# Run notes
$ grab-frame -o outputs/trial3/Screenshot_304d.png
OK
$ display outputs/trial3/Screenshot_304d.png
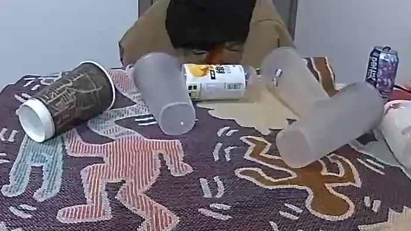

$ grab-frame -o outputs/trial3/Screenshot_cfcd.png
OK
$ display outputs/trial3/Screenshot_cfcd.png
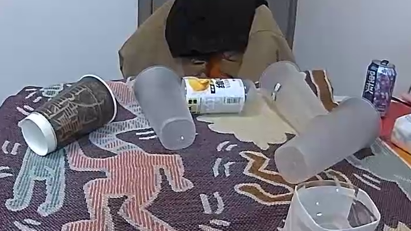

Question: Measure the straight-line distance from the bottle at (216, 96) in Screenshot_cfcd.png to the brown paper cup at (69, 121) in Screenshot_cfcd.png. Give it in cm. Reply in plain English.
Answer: Roughly 25.6 centimeters in a straight line.

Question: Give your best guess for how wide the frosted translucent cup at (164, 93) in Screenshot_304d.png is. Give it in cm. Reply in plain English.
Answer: Around 7.0 centimeters across.

